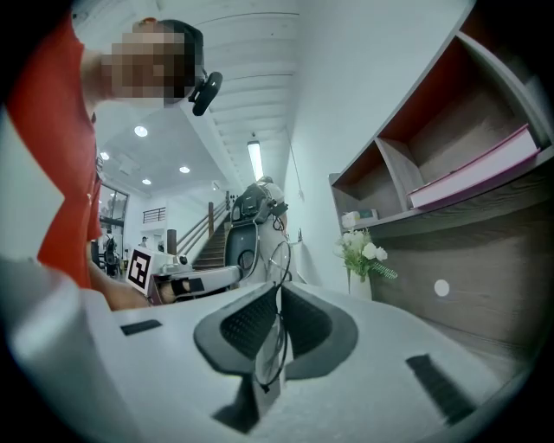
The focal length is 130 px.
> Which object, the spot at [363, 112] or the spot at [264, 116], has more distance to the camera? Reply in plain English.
The spot at [264, 116] is farther.
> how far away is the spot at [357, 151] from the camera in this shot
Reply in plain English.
Approximately 51.5cm.
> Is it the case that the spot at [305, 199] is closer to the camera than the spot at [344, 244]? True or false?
False.
